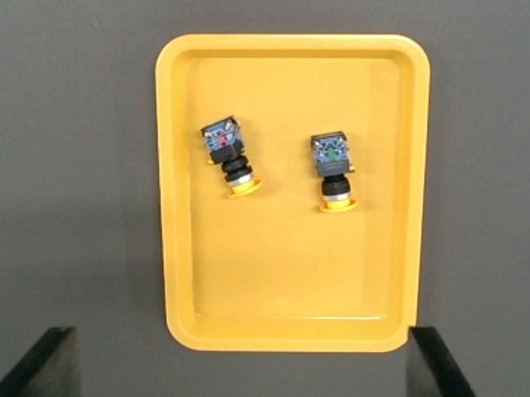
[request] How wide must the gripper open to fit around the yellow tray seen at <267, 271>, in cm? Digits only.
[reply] 26.4
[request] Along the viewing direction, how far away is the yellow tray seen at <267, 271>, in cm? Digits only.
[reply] 61.3
